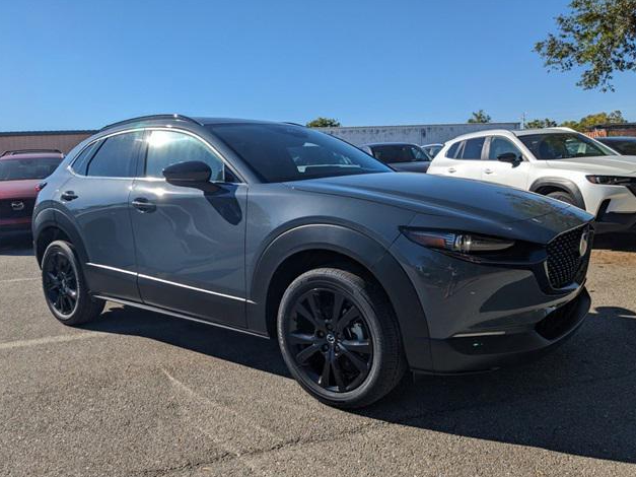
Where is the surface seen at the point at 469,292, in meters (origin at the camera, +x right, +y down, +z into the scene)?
(0.72, 0.26, 2.56)

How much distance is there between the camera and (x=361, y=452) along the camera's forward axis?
102 inches

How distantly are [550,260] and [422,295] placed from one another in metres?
0.71

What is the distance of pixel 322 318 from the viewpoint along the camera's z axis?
3.03 metres

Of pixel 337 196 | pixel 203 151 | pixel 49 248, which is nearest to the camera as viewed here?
pixel 337 196

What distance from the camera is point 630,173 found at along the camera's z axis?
6432 mm

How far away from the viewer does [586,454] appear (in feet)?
8.24

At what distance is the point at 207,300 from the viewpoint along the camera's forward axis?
3.50 meters

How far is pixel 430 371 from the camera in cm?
271

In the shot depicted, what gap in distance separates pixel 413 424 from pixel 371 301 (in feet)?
2.31

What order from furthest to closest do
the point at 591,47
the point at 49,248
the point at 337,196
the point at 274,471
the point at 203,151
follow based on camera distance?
1. the point at 591,47
2. the point at 49,248
3. the point at 203,151
4. the point at 337,196
5. the point at 274,471

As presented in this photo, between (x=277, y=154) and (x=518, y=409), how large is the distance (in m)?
2.22

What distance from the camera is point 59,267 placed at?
4.75m

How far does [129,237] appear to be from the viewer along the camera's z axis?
13.0 ft

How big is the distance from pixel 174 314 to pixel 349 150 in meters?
1.92

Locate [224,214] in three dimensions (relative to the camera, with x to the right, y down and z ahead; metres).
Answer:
(-0.59, -0.15, 3.38)

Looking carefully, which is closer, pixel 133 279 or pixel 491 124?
pixel 133 279

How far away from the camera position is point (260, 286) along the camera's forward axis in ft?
10.6

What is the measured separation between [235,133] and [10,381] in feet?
7.48

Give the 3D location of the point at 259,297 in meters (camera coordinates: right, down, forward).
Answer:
(-0.35, 0.36, 3.24)

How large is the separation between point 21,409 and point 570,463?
3.02m

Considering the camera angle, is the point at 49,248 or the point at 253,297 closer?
the point at 253,297

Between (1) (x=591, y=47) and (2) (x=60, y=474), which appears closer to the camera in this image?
(2) (x=60, y=474)
